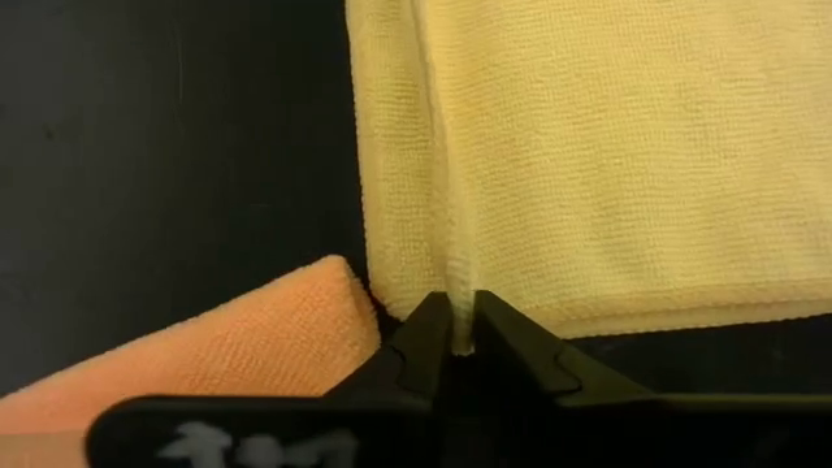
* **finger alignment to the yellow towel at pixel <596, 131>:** Right by 4.1 centimeters and up by 4.1 centimeters.
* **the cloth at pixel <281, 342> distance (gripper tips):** 4.7 centimeters.
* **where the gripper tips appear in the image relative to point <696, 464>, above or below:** Above.
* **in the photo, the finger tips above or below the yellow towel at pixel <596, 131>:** Below.
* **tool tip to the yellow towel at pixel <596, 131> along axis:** 2.9 centimeters.
